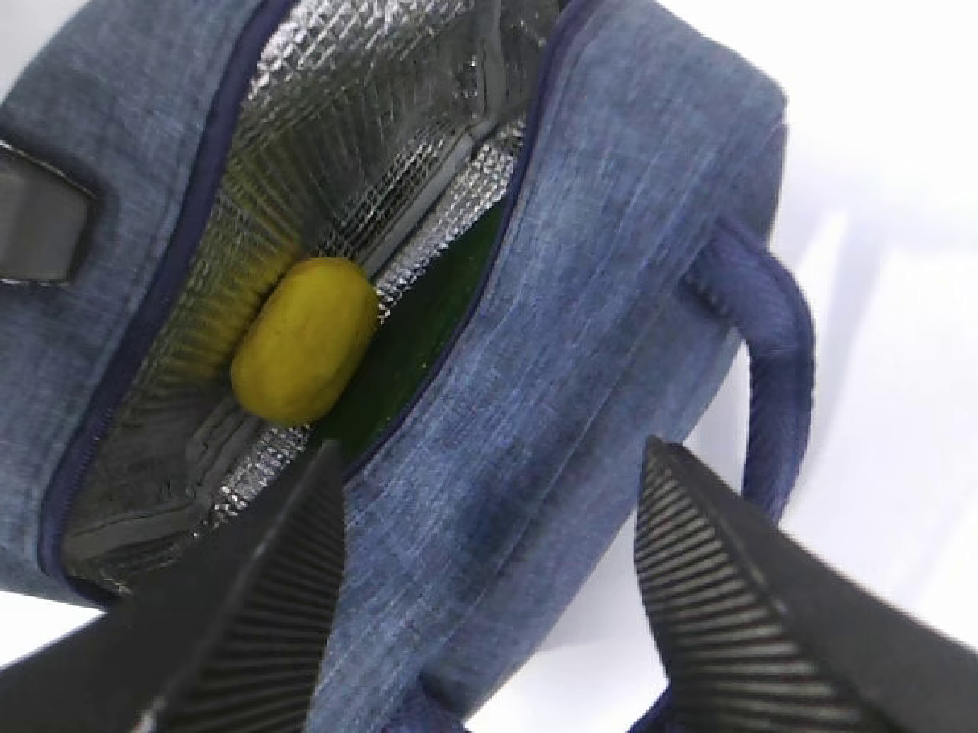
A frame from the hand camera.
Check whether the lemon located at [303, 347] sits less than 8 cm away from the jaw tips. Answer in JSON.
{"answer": false}
